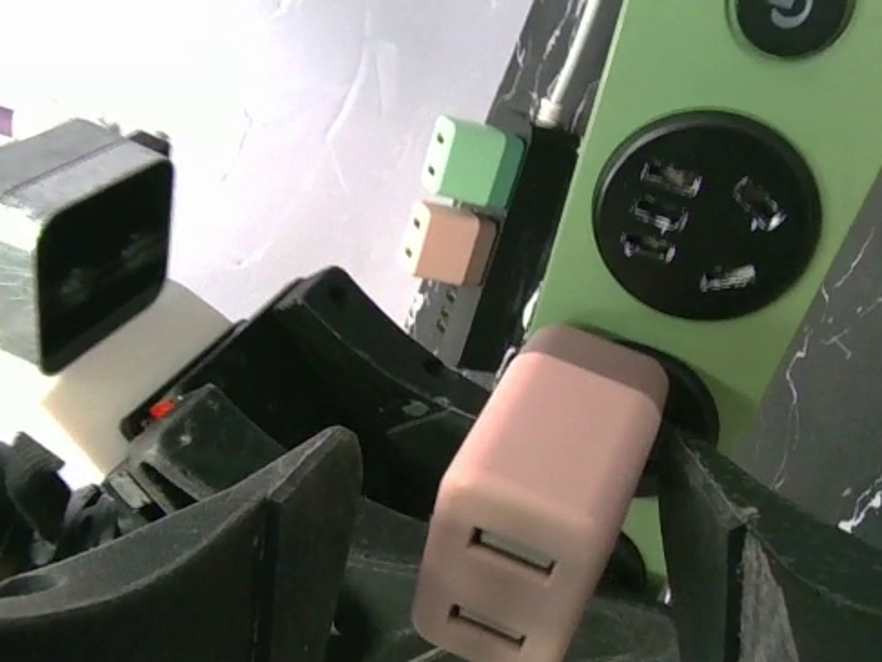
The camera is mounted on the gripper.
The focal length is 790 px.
In a re-render with exponential distance fog, which would show weaker contrast, the plug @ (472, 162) or the power button @ (792, 2)? -> the plug
If a cloth is pulled across the picture starting from the right edge, which gets covered first: the power button @ (792, 2) or the plug? -> the power button
With only the camera's flash lighting them and equally reflective surfaces, which should I tell someone will look brighter, the power button @ (792, 2) or the plug? -> the power button
